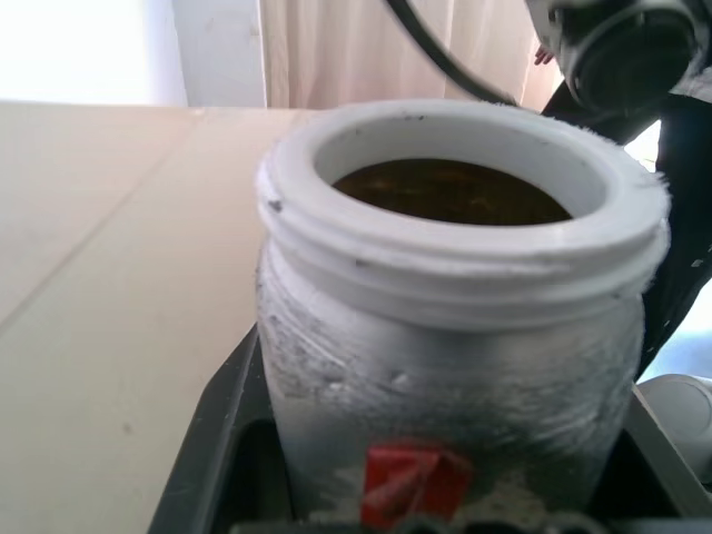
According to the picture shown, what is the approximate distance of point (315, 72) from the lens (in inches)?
40.55

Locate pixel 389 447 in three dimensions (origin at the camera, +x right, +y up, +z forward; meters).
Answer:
(0.005, -0.024, 0.058)

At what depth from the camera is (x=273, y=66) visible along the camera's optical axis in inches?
40.42

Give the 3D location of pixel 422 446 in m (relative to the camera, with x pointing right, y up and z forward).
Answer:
(0.009, -0.024, 0.058)

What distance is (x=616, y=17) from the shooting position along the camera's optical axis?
18.6cm

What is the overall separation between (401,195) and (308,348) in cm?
2.8

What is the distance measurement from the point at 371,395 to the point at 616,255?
34 mm

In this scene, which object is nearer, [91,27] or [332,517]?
[332,517]

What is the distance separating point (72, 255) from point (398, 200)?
0.316 metres

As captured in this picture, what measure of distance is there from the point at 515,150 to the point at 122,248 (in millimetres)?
320

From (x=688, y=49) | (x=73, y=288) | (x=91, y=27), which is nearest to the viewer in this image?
(x=688, y=49)

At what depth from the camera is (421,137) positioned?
0.209 feet

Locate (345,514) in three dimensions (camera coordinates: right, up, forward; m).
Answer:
(-0.001, -0.034, 0.061)

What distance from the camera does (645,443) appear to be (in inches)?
2.47

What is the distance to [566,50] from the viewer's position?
199 millimetres

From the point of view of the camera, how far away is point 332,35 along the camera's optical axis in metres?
0.989

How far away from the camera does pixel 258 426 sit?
61mm

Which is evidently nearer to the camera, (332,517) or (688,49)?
(332,517)

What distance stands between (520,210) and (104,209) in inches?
14.70

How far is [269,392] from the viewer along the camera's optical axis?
6.2 cm

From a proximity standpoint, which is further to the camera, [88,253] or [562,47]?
[88,253]

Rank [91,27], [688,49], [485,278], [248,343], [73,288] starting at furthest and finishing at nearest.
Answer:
[91,27] → [73,288] → [688,49] → [248,343] → [485,278]

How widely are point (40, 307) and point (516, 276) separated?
304 mm
